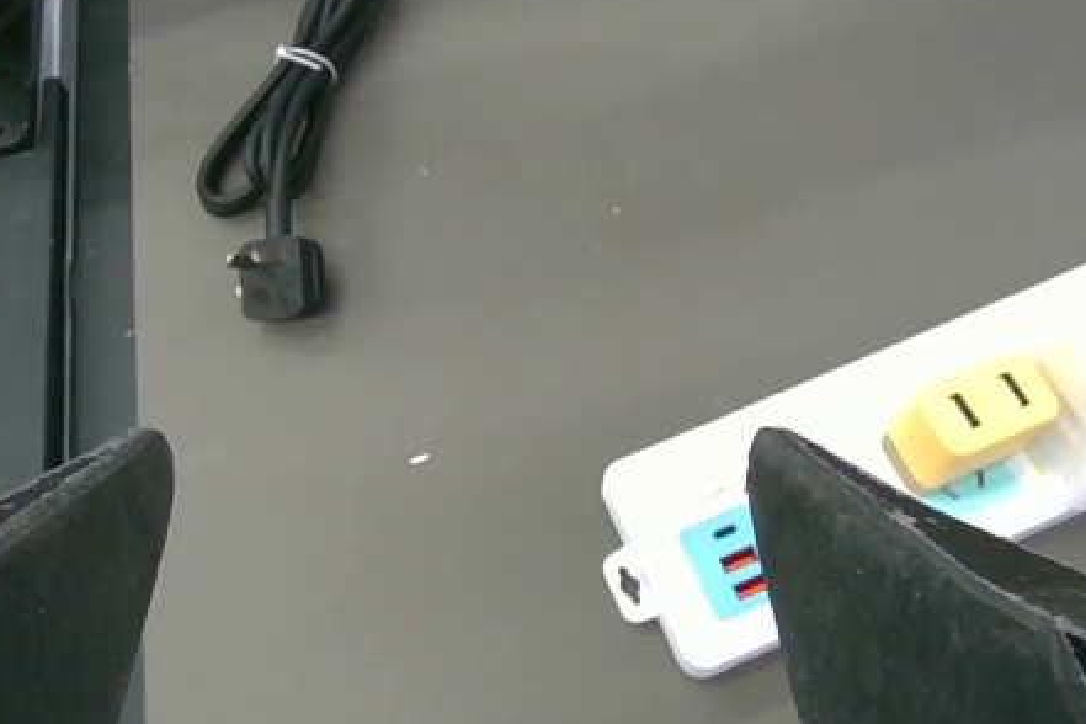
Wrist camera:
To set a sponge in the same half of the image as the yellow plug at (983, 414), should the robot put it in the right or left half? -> right
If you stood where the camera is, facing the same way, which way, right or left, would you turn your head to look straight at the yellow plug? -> right
